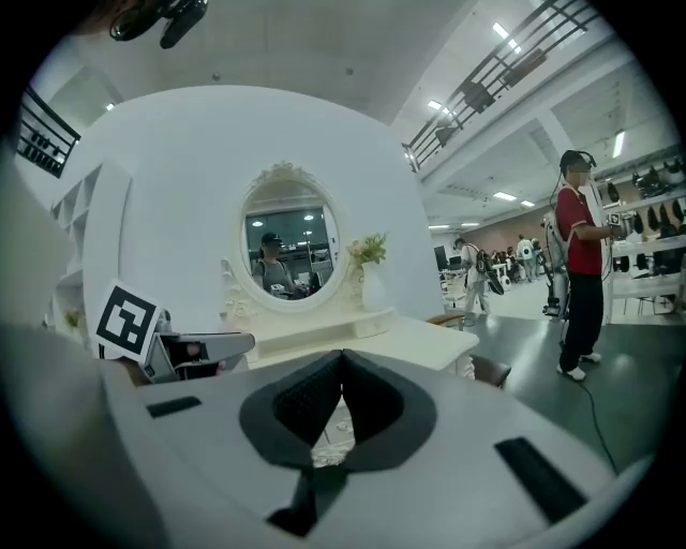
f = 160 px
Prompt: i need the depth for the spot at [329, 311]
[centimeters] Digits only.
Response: 69.6

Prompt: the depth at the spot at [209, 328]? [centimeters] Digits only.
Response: 59.2

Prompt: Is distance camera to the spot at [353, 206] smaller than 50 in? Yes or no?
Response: yes

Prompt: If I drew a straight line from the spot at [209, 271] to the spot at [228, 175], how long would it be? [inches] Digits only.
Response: 18.7

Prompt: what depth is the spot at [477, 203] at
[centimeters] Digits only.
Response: 331.8

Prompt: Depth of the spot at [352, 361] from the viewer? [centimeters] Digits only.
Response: 9.0

